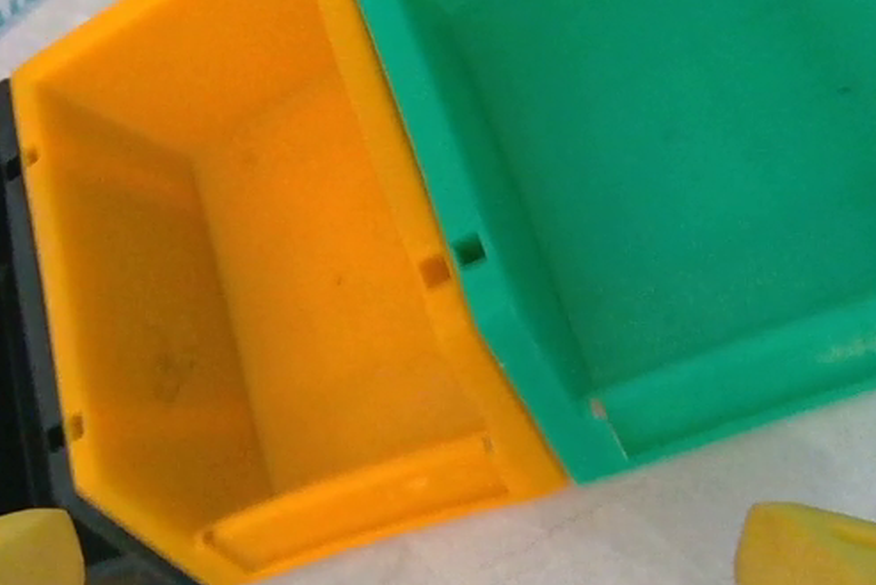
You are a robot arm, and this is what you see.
1. Would the yellow-orange bin located at [286, 393] be right of centre in a horizontally flipped copy of this image?
Yes.
2. If this photo were printed mirror-reversed across a two-page spread, which page would the green plastic bin located at [681, 72] be on, left or right?
Left.
3. Is the horizontal gap from the green plastic bin located at [681, 72] to the left edge bigger than half the image width?
Yes.
